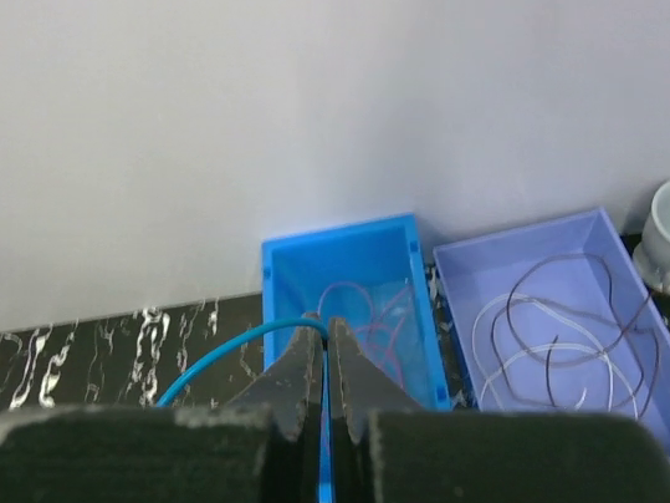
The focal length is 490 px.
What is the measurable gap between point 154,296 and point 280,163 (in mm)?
286

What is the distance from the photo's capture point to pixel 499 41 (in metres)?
0.31

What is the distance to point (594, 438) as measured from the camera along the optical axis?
0.03 metres

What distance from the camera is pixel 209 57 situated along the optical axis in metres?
0.30

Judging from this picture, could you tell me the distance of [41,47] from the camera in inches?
11.20

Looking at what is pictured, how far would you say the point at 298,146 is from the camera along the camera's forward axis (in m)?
0.38

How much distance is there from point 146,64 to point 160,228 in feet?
0.62

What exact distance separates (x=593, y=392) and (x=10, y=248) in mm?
571

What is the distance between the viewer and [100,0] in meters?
0.26

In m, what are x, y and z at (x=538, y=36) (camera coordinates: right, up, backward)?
(0.128, 0.134, -0.307)

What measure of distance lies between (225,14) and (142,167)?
154 mm

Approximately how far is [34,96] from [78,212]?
0.430 ft

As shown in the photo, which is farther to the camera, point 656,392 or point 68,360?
point 68,360

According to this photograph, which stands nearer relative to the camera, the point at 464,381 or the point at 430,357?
the point at 430,357

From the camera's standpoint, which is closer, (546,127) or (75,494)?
(75,494)

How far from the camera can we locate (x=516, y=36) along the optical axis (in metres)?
0.30

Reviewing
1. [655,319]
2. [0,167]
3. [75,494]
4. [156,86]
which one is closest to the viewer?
[75,494]

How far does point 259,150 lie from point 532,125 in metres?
0.21

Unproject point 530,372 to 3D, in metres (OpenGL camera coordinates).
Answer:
(0.190, -0.118, -0.471)

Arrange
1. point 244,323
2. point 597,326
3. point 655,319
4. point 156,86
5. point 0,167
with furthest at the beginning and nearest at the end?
point 244,323, point 597,326, point 655,319, point 0,167, point 156,86

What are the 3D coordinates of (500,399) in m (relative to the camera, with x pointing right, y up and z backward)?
(0.159, -0.142, -0.465)

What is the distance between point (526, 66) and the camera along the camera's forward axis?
326mm

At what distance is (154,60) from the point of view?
0.30 meters
